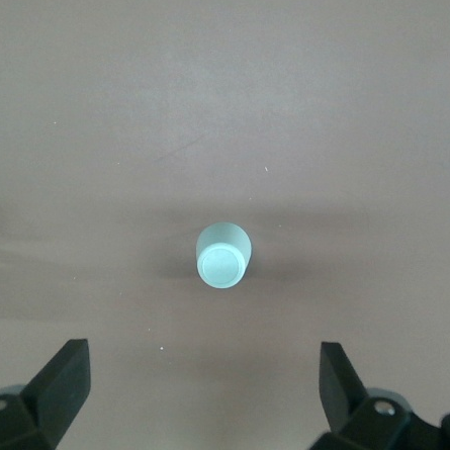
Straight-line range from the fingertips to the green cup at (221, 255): 29.5 cm.
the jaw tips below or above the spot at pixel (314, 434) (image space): Above.
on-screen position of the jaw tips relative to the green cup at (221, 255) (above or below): Below.
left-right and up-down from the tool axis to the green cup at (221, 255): Left 0.2 cm, down 2.9 cm.
